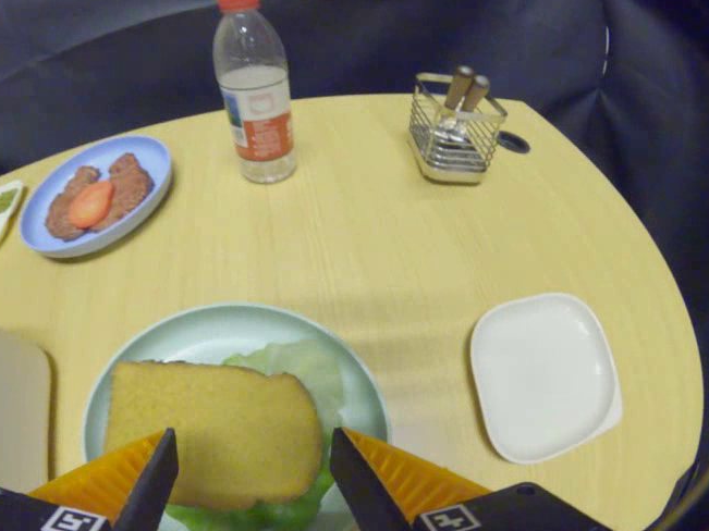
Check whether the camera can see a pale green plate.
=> yes
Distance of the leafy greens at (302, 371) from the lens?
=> The leafy greens at (302, 371) sits about 21.7 cm away.
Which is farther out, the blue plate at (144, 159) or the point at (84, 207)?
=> The farther one is the blue plate at (144, 159).
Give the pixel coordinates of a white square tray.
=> (544, 377)
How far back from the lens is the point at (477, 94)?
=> Looks like 24.5 cm.
